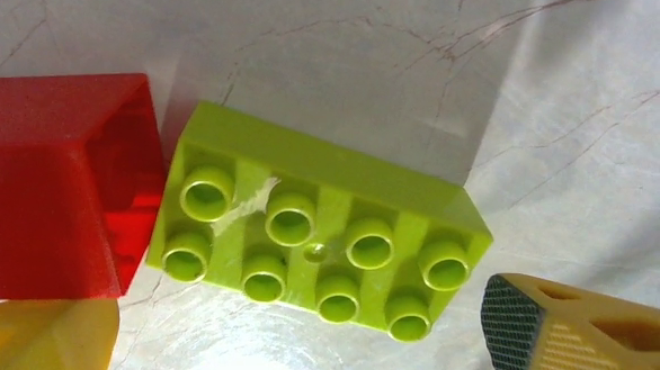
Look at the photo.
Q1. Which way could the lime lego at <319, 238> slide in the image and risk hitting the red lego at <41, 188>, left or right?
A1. left

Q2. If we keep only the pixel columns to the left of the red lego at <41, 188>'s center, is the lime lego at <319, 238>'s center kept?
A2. no

